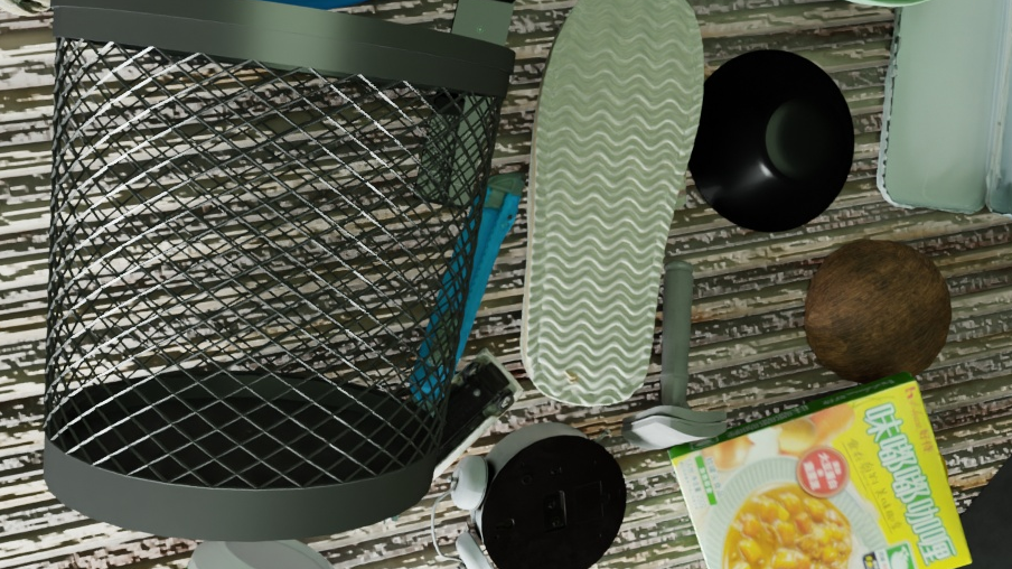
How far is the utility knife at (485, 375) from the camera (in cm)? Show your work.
Edge pixels: (507, 173), (452, 463)
Real span parallel to the image plane ≈ 17.8 cm
Span in the image = √((507 - 452)² + (463 - 173)²) = 295 px
Focal length ≈ 1030 px
Distance = focal length × real span / span in the image = 1030 × 17.8 / 295 = 62.1 cm
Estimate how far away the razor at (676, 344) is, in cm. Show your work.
Edge pixels: (670, 261), (710, 438)
Real span parallel to the image plane ≈ 11.5 cm
Span in the image = √((710 - 670)² + (438 - 261)²) = 181 px
Distance = focal length × real span / span in the image = 1030 × 11.5 / 181 = 65.4 cm
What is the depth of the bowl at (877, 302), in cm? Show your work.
Edge pixels: (804, 310), (952, 310)
Real span parallel to the image plane ≈ 10.2 cm
Span in the image = 952 - 804 = 148 px
Distance = focal length × real span / span in the image = 1030 × 10.2 / 148 = 71.0 cm
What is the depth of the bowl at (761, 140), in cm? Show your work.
Edge pixels: (768, 49), (768, 232)
Real span parallel to the image plane ≈ 12.0 cm
Span in the image = 232 - 49 = 183 px
Distance = focal length × real span / span in the image = 1030 × 12.0 / 183 = 67.5 cm
